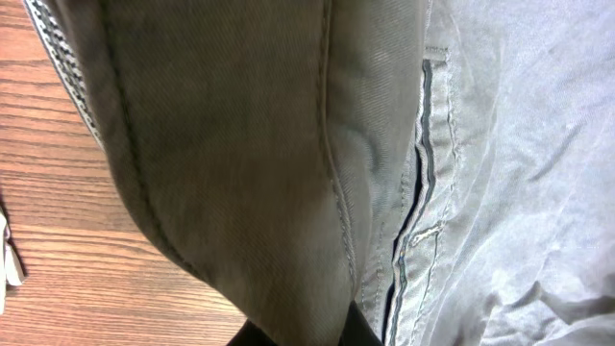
Along the camera's viewing axis, the point at (78, 279) is 226 millimeters out.
The depth of the point at (40, 163) is 191 millimeters.
The estimated depth of the point at (536, 110) from the camera is 177 millimeters.
The distance between the lens and the point at (73, 147) is 187 millimeters.
distance from the point at (205, 249) to the point at (16, 87) is roughly 177 millimeters
Looking at the point at (205, 249) and the point at (12, 156), the camera sits closer to the point at (205, 249).
Judging by eye, the point at (16, 87) is 173 millimeters from the camera.
